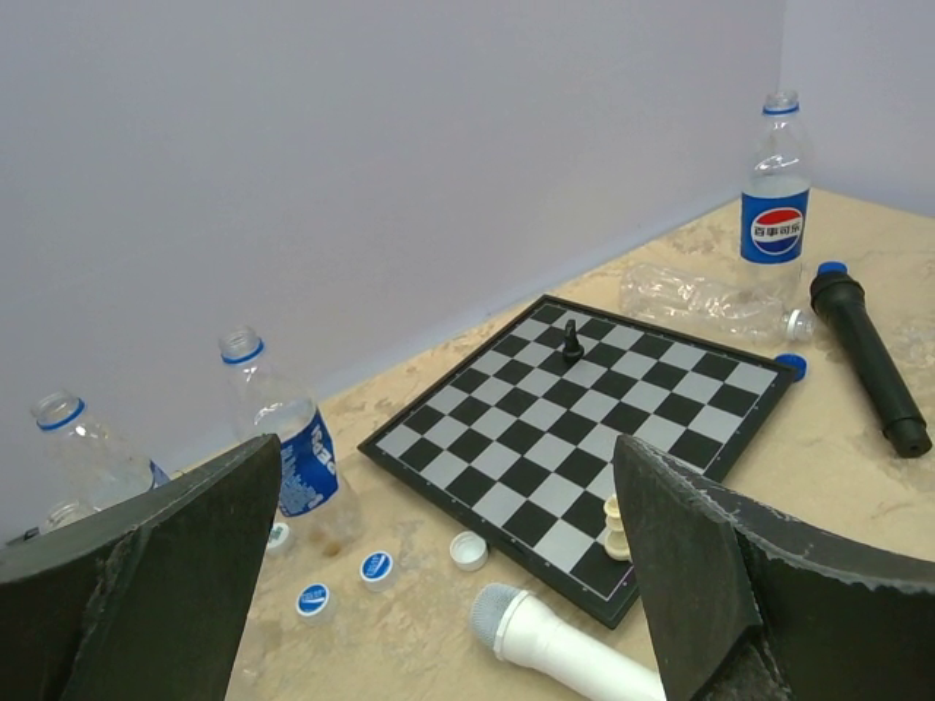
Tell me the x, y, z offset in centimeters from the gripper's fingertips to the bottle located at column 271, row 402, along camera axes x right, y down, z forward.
[-14.8, 1.1, 28.2]
